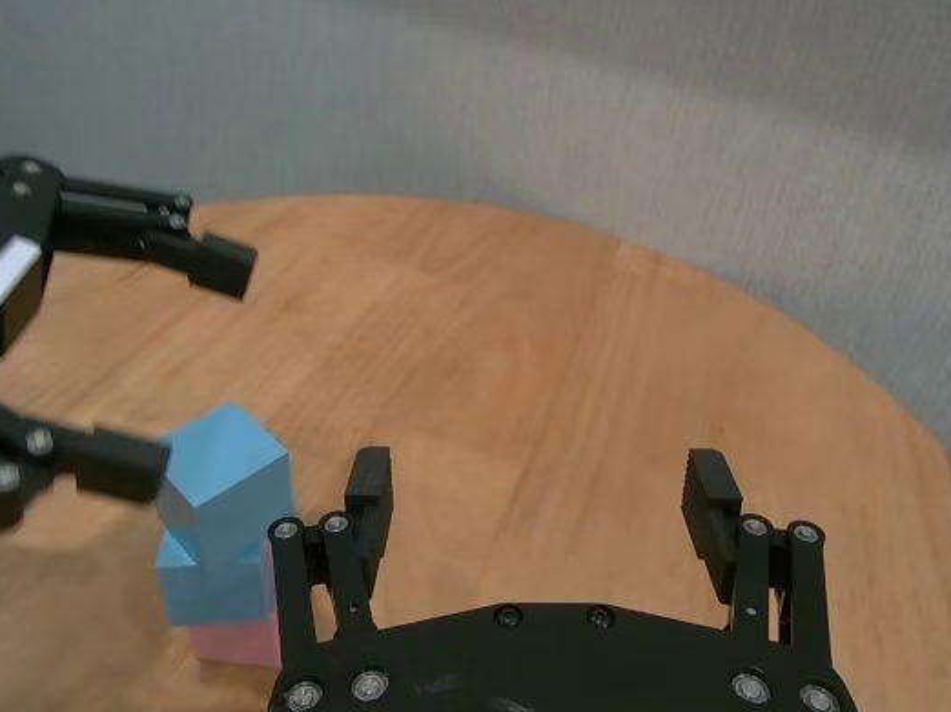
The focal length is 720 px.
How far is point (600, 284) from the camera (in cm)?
46.9
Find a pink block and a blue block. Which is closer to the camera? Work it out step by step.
Pink block: pixel (250, 643), depth ≈ 23.4 cm
Blue block: pixel (226, 488), depth ≈ 19.4 cm
Depths: 19.4 < 23.4
Closer to the camera: blue block
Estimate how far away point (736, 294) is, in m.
0.470
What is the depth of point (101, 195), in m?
0.217
